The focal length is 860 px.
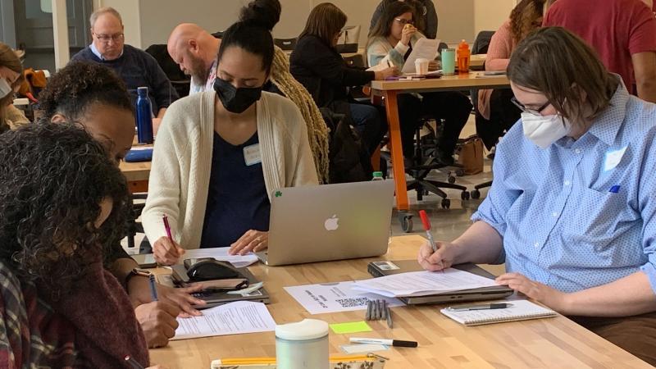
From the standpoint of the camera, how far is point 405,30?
246 inches

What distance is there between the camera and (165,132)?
8.29 ft

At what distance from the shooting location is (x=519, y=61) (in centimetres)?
202

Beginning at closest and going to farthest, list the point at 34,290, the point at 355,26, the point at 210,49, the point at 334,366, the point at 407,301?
the point at 34,290 < the point at 334,366 < the point at 407,301 < the point at 210,49 < the point at 355,26

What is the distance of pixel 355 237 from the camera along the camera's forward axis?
2141 millimetres

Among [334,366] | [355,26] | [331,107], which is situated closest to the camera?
[334,366]

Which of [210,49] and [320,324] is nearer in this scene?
[320,324]

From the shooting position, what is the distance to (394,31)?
21.1 feet

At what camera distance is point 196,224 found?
252 centimetres

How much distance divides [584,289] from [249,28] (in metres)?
1.30

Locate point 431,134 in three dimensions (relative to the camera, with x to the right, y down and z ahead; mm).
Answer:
(937, -456, 7738)

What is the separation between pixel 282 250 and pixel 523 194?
0.62m

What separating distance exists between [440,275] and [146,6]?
24.0 feet

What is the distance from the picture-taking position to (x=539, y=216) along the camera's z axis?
2.08 m

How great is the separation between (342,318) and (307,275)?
13.6 inches

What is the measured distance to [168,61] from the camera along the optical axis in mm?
6527

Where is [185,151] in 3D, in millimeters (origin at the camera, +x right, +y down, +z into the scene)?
(-417, -97, 2512)

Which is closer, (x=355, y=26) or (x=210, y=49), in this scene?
(x=210, y=49)

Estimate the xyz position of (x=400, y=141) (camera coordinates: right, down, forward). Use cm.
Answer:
(47, -28, 557)

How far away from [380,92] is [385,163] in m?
0.75

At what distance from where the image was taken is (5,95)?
298 cm

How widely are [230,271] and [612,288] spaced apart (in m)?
0.85

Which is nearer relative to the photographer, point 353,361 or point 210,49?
point 353,361
